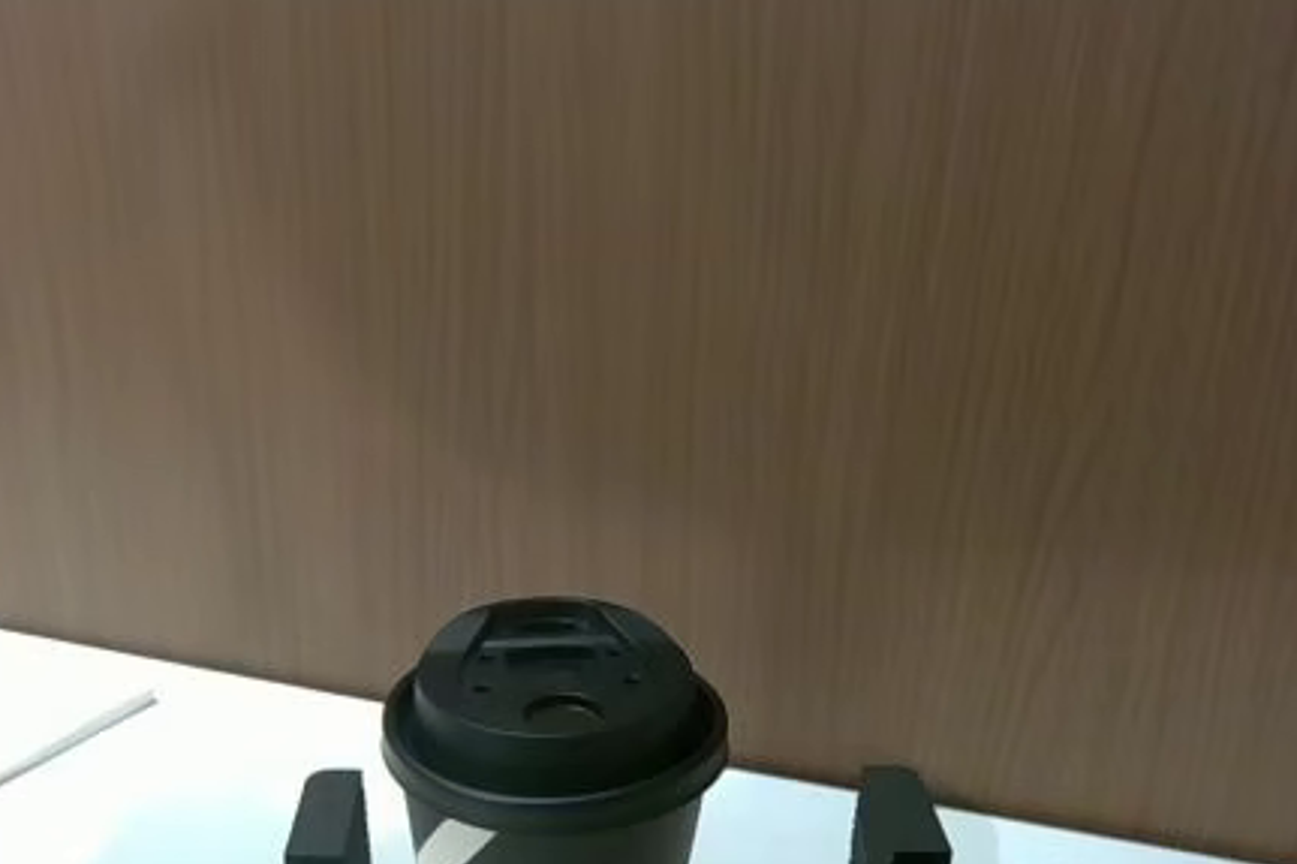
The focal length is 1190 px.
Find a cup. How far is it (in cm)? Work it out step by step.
Pixel: (555, 736)
Endpoints: (415, 855), (708, 785)
Size in pixels = √((708 - 415)² + (855 - 785)²) = 301 px
Actual size ≈ 7.6 cm
Depth = focal length × actual size / size in pixels = 1190 × 7.6 / 301 = 30.0 cm
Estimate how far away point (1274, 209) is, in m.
0.338
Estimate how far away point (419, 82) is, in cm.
40.4
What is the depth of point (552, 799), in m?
0.271
